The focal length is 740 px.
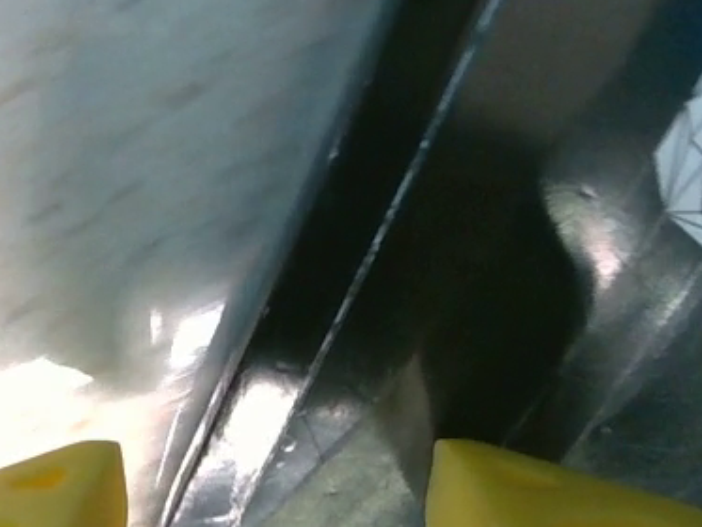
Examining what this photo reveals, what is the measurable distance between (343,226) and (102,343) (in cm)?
3.9

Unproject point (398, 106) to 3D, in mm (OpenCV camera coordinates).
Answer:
(5, -16, 76)

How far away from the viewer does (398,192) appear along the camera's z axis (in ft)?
0.261

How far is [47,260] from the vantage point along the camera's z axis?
0.092 m

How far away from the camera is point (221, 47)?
3.19 inches

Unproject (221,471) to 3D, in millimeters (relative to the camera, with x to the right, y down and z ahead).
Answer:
(-17, 27, 95)

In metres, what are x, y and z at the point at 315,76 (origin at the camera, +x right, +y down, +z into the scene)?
(-0.004, -0.021, 0.082)

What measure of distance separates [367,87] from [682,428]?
5.4cm

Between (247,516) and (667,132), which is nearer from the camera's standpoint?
(667,132)

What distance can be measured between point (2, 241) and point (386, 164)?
0.050m

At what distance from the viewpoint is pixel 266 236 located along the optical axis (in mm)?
90

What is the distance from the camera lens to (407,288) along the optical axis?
84 mm

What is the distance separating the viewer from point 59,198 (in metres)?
0.088

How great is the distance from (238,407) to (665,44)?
0.202ft

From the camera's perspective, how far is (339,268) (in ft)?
0.275

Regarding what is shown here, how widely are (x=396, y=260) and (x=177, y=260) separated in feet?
0.095

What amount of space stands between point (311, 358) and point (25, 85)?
0.153 feet

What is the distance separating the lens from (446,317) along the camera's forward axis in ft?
0.278

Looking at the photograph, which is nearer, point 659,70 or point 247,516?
point 659,70

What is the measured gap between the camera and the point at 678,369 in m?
0.087
